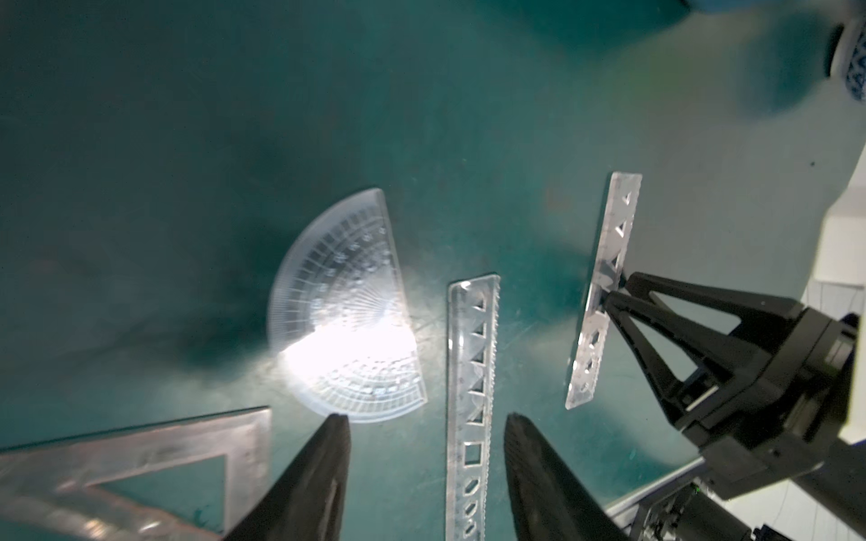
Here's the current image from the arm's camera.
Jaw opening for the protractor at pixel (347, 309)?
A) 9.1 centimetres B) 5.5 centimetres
B) 5.5 centimetres

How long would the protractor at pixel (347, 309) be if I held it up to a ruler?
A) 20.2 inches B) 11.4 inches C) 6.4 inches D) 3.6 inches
D) 3.6 inches

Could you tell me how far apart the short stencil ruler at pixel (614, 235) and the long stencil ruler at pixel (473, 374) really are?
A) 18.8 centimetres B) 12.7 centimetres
B) 12.7 centimetres

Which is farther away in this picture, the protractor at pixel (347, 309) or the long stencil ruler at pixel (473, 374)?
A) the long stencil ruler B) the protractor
A) the long stencil ruler

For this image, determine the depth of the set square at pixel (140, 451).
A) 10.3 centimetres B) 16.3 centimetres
A) 10.3 centimetres

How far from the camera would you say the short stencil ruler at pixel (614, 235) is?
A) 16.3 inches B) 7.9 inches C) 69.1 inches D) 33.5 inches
B) 7.9 inches

